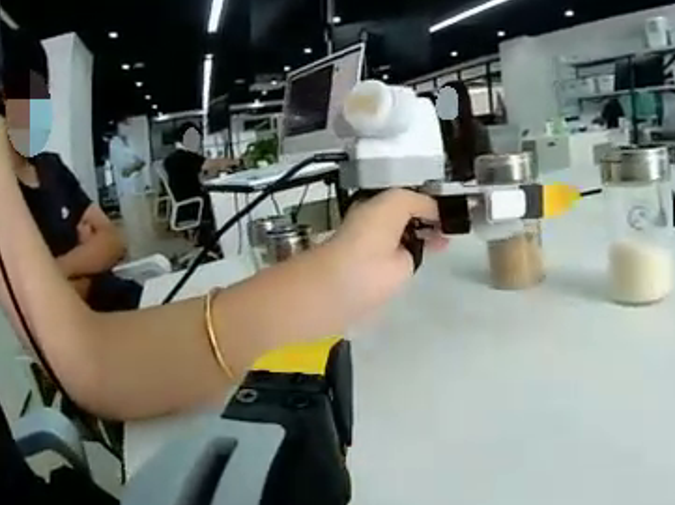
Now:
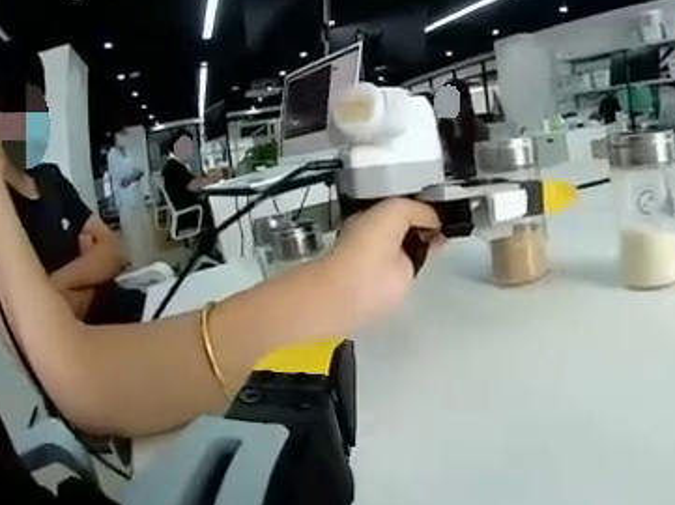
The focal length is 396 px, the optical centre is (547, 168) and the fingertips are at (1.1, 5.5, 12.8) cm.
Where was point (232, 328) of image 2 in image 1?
[235, 315]
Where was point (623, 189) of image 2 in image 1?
[615, 204]
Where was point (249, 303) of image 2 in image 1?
[252, 292]
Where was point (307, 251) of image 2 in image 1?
[300, 253]
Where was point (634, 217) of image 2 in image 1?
[626, 232]
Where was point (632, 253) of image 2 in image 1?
[624, 268]
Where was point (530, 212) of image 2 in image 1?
[528, 215]
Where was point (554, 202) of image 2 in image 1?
[553, 207]
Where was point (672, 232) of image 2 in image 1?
[663, 248]
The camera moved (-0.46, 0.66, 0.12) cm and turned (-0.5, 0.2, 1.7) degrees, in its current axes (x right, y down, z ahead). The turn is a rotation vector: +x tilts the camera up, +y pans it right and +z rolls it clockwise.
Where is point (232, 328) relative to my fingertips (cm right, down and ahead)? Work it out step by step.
Same point in image 1: (235, 315)
Lens distortion: too large to triangulate
Depth ≈ 14.0 cm
Right of the camera ≈ -15.9 cm
Down from the camera ≈ 8.1 cm
Offset = (right, down, depth) − fingertips = (-15.9, 8.1, 14.0) − (1.1, 5.5, 12.8) = (-17.0, 2.6, 1.2) cm
Would the fingertips close on that exact spot? no
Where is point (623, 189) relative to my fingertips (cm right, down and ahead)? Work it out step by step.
Same point in image 1: (615, 204)
Lens distortion: small
Without the rotation = (615, 204) rotated by (0.5, -0.2, -1.7) degrees = (615, 198)
Shift in y = 198 − 189 = 9 px, too small to triangulate
Depth ≈ 29.3 cm
Right of the camera = (x − centre x) × depth / focal length = (623 − 547) × 29.3 / 396 = 5.6 cm
Down from the camera = (y − centre y) × depth / focal length = (189 − 168) × 29.3 / 396 = 1.6 cm
Offset = (right, down, depth) − fingertips = (5.6, 1.6, 29.3) − (1.1, 5.5, 12.8) = (4.5, -3.9, 16.5) cm
Would the fingertips close on that exact spot? no
